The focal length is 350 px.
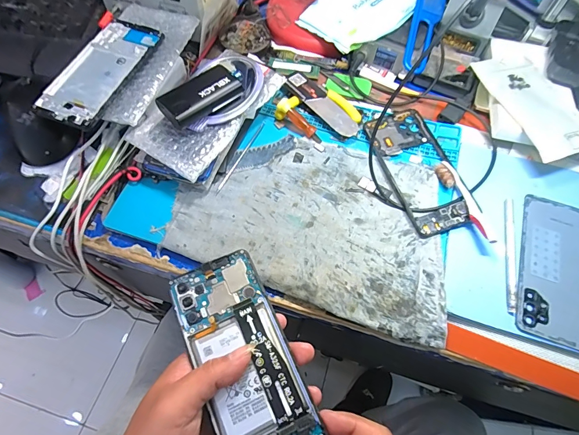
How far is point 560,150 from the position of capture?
375 mm

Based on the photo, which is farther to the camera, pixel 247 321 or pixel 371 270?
pixel 371 270

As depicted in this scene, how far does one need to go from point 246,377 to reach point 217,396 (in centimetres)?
2.3

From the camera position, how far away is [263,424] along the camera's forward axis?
0.241 meters

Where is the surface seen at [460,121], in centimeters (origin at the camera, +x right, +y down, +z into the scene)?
(21.9, -12.3, 44.6)

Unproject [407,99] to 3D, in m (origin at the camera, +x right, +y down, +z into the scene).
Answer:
(0.153, -0.152, 0.450)

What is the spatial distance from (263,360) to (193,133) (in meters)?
0.244

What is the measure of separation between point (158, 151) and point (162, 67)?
0.106m

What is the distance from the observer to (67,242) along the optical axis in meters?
0.371

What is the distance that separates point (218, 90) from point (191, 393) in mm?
290

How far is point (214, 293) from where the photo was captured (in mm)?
280

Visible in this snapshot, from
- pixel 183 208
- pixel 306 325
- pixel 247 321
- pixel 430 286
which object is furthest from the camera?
pixel 306 325

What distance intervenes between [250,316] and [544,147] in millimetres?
361

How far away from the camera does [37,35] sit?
0.452 meters

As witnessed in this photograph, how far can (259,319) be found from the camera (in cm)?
26.6

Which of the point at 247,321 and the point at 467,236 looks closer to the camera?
the point at 247,321

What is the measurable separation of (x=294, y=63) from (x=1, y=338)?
125.9cm

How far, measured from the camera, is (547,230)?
0.372 meters

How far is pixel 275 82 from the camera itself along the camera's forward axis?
42.1cm

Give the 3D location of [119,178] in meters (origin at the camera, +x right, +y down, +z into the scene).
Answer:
(-0.187, -0.043, 0.385)

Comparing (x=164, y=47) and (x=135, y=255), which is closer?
(x=135, y=255)

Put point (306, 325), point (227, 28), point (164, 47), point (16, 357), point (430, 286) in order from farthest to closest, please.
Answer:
point (16, 357)
point (306, 325)
point (227, 28)
point (164, 47)
point (430, 286)

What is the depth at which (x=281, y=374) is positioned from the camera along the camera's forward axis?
0.252m
